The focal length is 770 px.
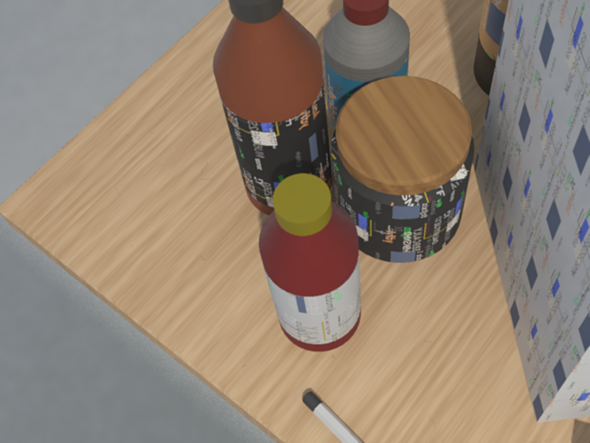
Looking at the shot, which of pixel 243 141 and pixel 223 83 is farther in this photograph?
pixel 243 141

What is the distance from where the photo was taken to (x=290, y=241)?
16.10 inches

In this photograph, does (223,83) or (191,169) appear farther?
(191,169)

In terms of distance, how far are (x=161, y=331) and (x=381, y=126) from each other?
0.206 m

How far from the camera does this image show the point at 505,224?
1.627 feet

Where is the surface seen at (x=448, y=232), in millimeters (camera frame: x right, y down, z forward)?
(103, 8, 521)

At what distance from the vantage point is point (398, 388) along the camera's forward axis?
497 mm

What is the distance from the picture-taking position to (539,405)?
466 millimetres

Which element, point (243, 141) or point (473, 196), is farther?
point (473, 196)

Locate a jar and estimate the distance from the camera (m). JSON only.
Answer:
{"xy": [403, 166], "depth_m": 0.458}

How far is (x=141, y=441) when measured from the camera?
56.06 inches

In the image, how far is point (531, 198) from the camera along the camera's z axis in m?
0.429

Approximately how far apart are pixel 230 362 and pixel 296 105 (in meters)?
0.178

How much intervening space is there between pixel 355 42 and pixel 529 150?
0.148 metres

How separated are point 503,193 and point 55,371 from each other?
1.219 metres

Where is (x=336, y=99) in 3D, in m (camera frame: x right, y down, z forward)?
(0.030, -0.089, 0.560)

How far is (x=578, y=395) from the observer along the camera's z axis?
0.433 meters

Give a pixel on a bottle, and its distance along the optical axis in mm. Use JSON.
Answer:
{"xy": [272, 98], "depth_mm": 447}

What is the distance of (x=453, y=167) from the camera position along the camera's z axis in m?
0.456
